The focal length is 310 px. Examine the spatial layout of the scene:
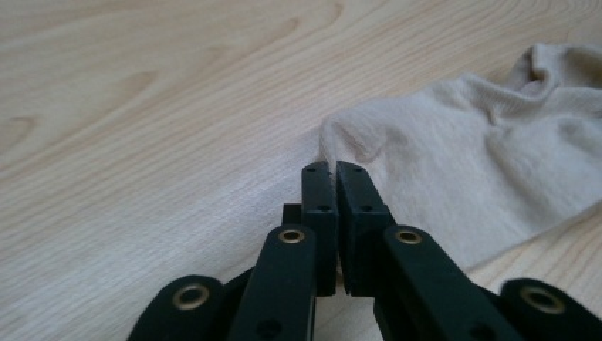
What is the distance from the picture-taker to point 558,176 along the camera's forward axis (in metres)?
0.114

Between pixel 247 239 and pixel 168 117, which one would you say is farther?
pixel 168 117

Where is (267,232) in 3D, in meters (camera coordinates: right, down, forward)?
(-0.012, 0.023, 0.115)

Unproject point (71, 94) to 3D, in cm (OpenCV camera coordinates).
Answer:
(-10.0, -3.3, 13.3)

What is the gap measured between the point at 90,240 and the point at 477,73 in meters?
0.203

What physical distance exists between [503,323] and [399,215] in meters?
0.057

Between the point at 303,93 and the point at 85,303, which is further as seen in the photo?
the point at 303,93

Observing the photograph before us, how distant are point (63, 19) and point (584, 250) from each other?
0.263m

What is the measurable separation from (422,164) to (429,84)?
6.5cm

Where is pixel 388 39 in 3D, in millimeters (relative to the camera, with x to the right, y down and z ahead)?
(51, -77, 179)

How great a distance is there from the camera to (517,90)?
0.160 metres

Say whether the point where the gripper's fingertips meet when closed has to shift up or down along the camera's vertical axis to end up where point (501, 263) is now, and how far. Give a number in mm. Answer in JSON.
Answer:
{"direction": "down", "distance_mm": 23}

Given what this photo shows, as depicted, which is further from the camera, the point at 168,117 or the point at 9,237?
the point at 168,117

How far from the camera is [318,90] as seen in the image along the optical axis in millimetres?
152

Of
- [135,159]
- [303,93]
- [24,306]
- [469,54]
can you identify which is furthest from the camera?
[469,54]

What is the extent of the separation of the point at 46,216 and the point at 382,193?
11.8 centimetres

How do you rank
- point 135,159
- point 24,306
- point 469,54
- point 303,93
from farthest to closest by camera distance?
point 469,54
point 303,93
point 135,159
point 24,306

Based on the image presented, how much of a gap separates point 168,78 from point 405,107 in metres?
0.110

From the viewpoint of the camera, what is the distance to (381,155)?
0.119 meters

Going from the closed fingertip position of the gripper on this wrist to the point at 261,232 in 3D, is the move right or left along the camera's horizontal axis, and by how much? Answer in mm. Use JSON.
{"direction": "left", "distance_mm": 24}

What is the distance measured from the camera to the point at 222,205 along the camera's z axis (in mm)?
118

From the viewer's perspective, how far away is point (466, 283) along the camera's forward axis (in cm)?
5.6

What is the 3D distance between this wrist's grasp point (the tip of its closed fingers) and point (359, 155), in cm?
1.9

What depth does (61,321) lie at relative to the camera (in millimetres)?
93

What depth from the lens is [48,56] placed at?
0.141m

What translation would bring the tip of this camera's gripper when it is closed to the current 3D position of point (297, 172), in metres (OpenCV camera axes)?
(-0.011, -0.007, 0.015)

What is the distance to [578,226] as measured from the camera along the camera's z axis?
0.435 ft
